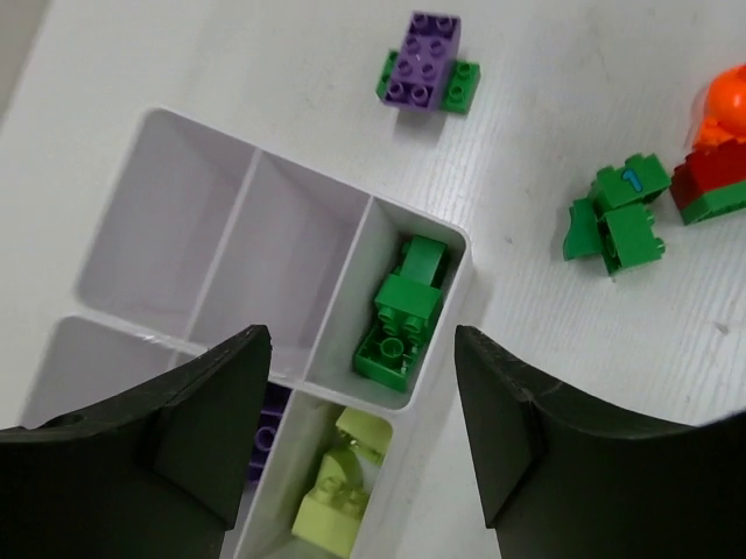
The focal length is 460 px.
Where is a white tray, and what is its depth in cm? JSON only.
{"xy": [192, 284], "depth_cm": 25.5}
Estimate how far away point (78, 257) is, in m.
0.366
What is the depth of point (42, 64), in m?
0.405
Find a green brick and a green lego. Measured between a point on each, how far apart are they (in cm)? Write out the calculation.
Green brick: pixel (631, 243), depth ≈ 23.6 cm
Green lego: pixel (641, 181), depth ≈ 23.8 cm
Offset in the image plane ≈ 3.4 cm
Depth offset = 23.8 − 23.6 = 0.2 cm
Total distance = √(offset in the image plane² + depth offset²) = √(3.4² + 0.2²) = 3.4 cm
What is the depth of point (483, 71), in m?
0.301
